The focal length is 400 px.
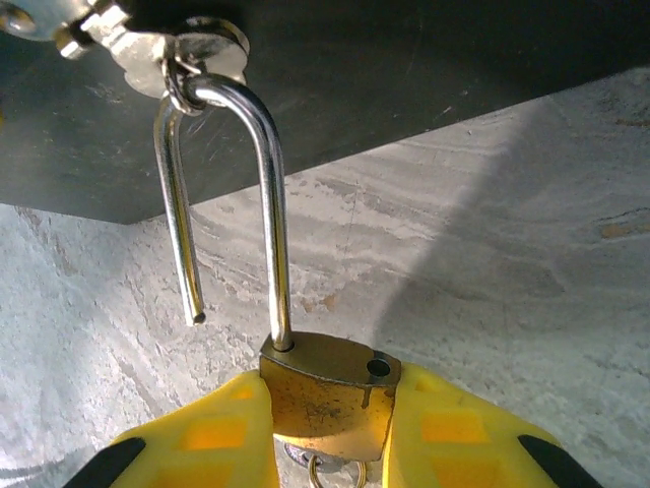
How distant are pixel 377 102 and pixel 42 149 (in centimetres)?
8.5

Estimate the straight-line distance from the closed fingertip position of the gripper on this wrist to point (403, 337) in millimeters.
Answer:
22

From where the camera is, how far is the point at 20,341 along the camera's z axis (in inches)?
8.50

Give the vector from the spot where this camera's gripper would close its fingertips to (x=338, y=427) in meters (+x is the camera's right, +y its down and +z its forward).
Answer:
(0.001, 0.003, -0.011)

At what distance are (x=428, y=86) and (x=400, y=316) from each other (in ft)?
0.177

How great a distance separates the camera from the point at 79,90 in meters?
0.077

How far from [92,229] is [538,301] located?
0.623 ft

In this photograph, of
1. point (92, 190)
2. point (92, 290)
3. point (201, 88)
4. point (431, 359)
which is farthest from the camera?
point (92, 290)

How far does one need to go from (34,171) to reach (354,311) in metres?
0.100

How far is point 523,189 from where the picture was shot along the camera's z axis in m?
0.088

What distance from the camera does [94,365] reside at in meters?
0.172

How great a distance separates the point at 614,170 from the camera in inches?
3.11

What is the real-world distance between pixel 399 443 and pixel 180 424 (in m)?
0.038

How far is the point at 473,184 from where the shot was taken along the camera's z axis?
3.70 inches

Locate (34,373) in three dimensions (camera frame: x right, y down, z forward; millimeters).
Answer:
(-151, 67, 203)

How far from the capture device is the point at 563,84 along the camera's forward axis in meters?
0.084

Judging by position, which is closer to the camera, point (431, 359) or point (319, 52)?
point (319, 52)

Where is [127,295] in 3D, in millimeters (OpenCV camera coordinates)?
(-84, 22, 166)

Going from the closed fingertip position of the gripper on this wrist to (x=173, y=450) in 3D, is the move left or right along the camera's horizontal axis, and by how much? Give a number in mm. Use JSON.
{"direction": "left", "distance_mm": 25}

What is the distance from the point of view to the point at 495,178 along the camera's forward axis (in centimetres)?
9.2

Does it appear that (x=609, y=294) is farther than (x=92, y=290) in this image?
No

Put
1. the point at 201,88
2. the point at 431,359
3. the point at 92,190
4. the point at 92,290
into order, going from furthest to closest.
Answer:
the point at 92,290 > the point at 92,190 > the point at 431,359 > the point at 201,88

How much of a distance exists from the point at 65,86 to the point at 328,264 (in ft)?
0.239

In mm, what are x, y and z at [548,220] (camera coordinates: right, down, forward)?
(47, -5, 84)

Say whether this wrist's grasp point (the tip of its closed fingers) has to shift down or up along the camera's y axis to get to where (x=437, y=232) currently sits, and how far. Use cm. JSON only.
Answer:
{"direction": "up", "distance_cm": 3.8}

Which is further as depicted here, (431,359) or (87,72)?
(431,359)

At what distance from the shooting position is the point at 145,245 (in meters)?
0.163
